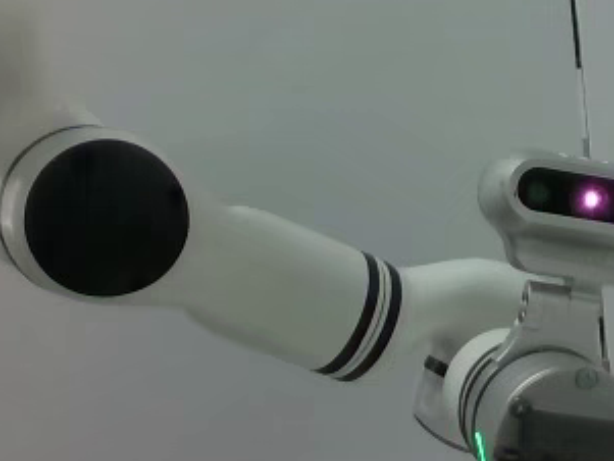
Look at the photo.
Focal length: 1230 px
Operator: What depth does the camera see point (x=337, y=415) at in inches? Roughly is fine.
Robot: 31 in
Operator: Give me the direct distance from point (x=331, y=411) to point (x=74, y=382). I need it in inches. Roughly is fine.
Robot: 6 in
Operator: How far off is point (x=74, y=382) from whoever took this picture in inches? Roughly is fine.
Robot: 32 in
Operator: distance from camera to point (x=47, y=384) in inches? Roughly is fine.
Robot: 32 in
